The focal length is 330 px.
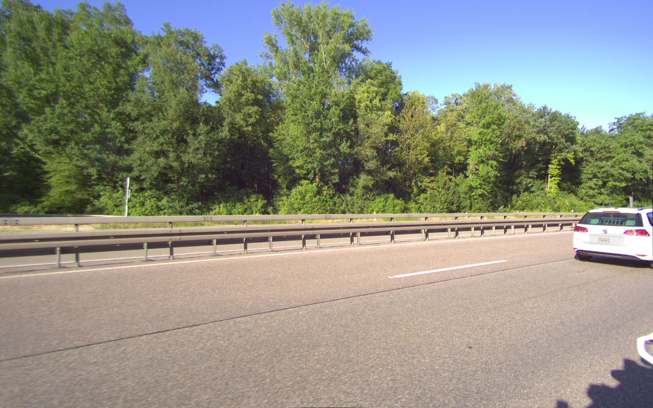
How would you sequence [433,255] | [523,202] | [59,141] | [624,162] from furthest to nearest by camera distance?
1. [624,162]
2. [523,202]
3. [59,141]
4. [433,255]

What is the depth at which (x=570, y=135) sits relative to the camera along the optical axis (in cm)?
5515

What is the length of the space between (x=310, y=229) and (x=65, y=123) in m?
28.7

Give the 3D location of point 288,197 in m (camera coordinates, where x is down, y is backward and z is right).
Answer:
(-0.87, -34.93, -4.23)

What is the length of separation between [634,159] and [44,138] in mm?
86143

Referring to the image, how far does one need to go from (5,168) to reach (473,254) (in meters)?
48.2

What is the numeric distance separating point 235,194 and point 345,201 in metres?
12.7

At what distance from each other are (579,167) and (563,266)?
231 feet

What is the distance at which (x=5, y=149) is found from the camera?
33.5m

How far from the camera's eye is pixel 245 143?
43.8 meters

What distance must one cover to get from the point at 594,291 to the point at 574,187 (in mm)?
73696

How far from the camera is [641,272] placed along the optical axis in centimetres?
741

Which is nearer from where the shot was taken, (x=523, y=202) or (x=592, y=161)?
(x=523, y=202)

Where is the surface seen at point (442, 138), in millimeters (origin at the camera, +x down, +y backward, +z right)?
(-9796, -49893, 16867)

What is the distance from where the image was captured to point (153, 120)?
2859 centimetres

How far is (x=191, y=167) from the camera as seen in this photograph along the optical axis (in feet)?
101

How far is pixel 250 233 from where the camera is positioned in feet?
31.8

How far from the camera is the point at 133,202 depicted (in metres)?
31.0

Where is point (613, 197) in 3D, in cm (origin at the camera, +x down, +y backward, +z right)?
(-169, -6261, 5313)

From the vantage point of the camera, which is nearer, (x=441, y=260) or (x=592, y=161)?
(x=441, y=260)

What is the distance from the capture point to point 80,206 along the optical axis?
3228 cm

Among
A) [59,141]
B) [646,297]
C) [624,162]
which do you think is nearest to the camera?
[646,297]

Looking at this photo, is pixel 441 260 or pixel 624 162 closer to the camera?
pixel 441 260
